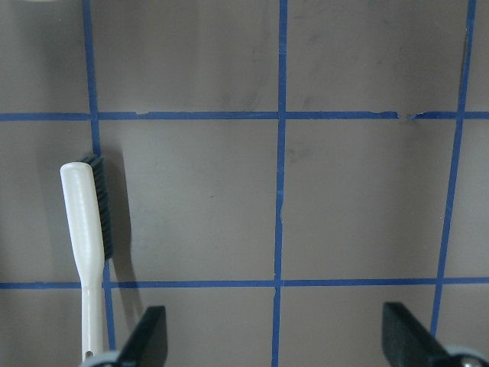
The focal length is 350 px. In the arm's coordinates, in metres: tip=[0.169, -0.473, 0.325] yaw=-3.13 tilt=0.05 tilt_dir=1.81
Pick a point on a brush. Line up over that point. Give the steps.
Brush: at (85, 195)
Where the gripper would land: (252, 192)
Error right in the picture ≈ -0.201 m
Error up in the picture ≈ 0.009 m
Picture right, in the arm's axes = (cos(yaw), sin(yaw)) = (cos(-3.13), sin(-3.13)) = (-1.000, -0.012)
Picture up, in the arm's axes = (-sin(yaw), cos(yaw)) = (0.012, -1.000)
Move = error right × picture right + error up × picture up = -0.201 × (-1.000, -0.012) + 0.009 × (0.012, -1.000) = (0.201, -0.007) m
New position = tip + move = (0.169, -0.473) + (0.201, -0.007) = (0.370, -0.480) m
Distance to move = √(0.201² + (-0.007)²) = 0.201 m
Already lined up (within 0.02 m)? 0.201 ≥ 0.02, so no
